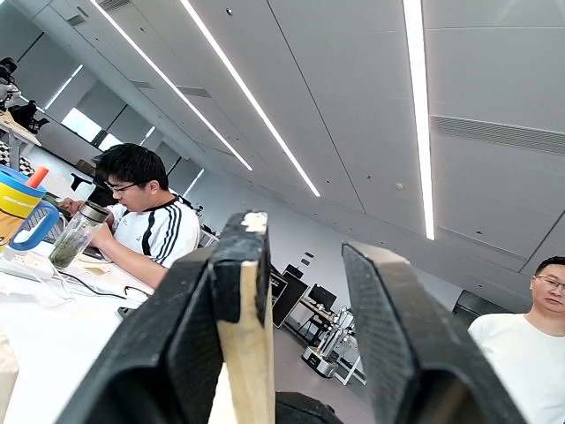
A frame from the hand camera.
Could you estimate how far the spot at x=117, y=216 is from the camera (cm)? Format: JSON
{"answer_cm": 119.3}
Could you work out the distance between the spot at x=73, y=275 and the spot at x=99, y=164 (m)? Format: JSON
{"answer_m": 0.470}
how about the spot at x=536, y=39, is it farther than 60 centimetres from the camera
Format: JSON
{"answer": true}
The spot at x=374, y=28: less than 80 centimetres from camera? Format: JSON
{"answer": false}
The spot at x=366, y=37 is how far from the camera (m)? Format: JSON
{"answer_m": 1.872}
